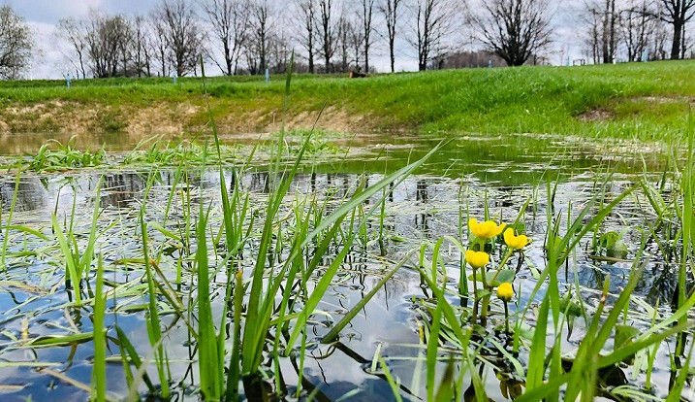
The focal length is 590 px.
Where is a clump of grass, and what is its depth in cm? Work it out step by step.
Pixel: (65, 156)
Endpoints: (28, 158), (106, 155)
Span in the image = √((106 − 28)² + (158 − 155)²) = 78 px
Actual span ≈ 55.0 cm
Distance = focal length × actual span / span in the image = 590 × 55.0 / 78 = 416.0 cm
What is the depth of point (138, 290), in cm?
159.4
